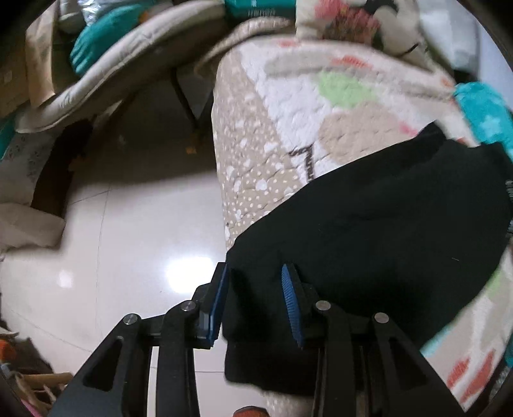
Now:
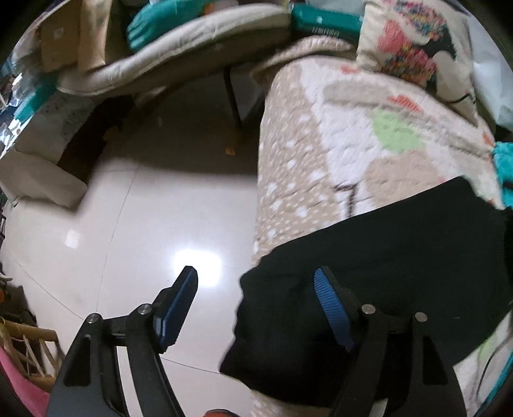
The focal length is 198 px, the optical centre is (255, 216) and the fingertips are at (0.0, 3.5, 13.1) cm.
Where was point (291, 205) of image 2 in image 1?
[251, 182]
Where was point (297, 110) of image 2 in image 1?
[241, 91]
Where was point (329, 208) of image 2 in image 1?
[287, 174]
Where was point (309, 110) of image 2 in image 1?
[253, 88]
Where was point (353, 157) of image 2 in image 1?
[303, 121]
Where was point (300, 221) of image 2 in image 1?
[261, 194]
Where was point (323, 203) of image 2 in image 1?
[280, 171]
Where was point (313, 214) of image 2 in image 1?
[273, 184]
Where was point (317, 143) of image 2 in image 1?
[264, 117]
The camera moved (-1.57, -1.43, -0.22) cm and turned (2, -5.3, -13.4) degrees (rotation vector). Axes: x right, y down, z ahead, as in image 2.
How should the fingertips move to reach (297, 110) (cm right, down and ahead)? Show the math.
Match in image 1: (241, 91)
Lens distortion: too large to triangulate
Estimated depth ~ 23.5 cm
Right of the camera ~ 5.5 cm
Down from the camera ~ -14.3 cm
From the fingertips = (right, down, depth) - fingertips = (5.5, -14.3, 23.5) - (0.0, 3.5, 13.1) = (5.5, -17.8, 10.4) cm
Would the fingertips close on that exact spot? no
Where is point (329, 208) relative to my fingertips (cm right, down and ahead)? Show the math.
Match in image 1: (287, 174)
Lens distortion: small
Without the rotation = (287, 174) rotated by (-2, 5.3, 13.4) degrees = (314, 191)
Parallax in y = 191 - 208 = -17 px
Pixels from centre = 191 - 216 = -25 px
Depth = (focal length * move down - pixels from centre * move ahead) / parallax = (198 * (-1.43) - (-25) * (-0.22)) / (-17) = (-283.14 - 5.5) / (-17) = -288.64 / (-17) = 17.0 cm
Right of the camera ~ 6.6 cm
Down from the camera ~ -0.7 cm
From the fingertips = (right, down, depth) - fingertips = (6.6, -0.7, 17.0) - (0.0, 3.5, 13.1) = (6.6, -4.2, 3.9) cm
Would the fingertips close on that exact spot? no
